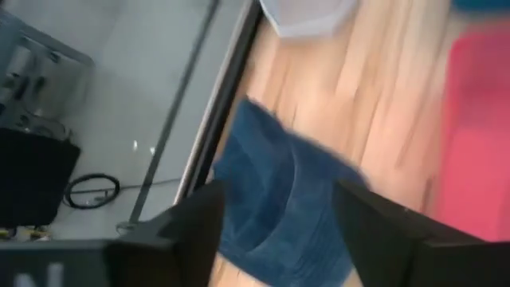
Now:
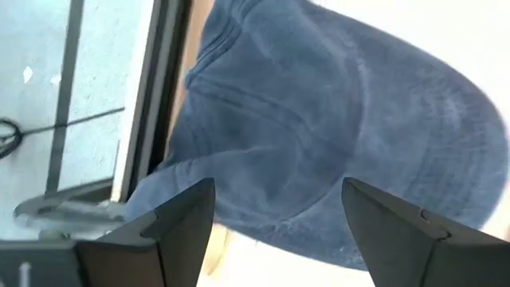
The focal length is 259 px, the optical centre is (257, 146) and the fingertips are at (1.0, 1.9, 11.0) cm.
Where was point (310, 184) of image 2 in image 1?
[258, 227]
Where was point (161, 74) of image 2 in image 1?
[203, 156]
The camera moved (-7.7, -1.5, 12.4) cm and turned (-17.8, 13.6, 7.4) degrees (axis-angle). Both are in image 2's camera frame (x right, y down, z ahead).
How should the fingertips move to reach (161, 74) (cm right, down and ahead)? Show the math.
Same point in image 1: (203, 156)
Lens distortion: small, but the shift is too small to rely on once the turn is undone
Depth by eye ≈ 16.4 cm
Right of the camera = (x - centre x) × depth / focal length = (161 - 257) × 16.4 / 259 = -6.1 cm
Down from the camera = (y - centre y) × depth / focal length = (74 - 146) × 16.4 / 259 = -4.6 cm
Offset = (right, down, depth) - fingertips = (-6.1, -4.6, 16.4) - (1.0, 1.9, 11.0) = (-7.1, -6.5, 5.4) cm
If I closed now, would that point be between the fingertips? no
